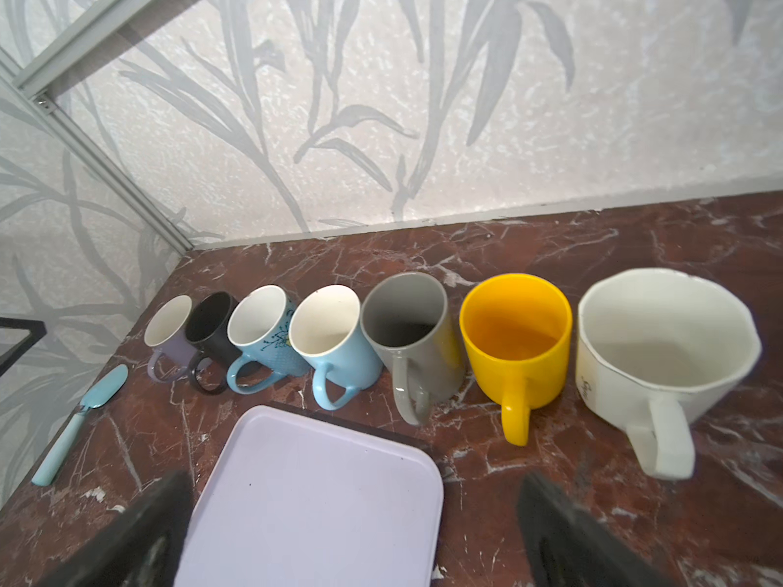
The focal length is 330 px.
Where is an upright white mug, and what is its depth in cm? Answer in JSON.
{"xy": [663, 335], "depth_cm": 24.5}
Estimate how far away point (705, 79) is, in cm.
32.2
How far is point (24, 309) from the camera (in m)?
0.621
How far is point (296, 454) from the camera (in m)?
0.380
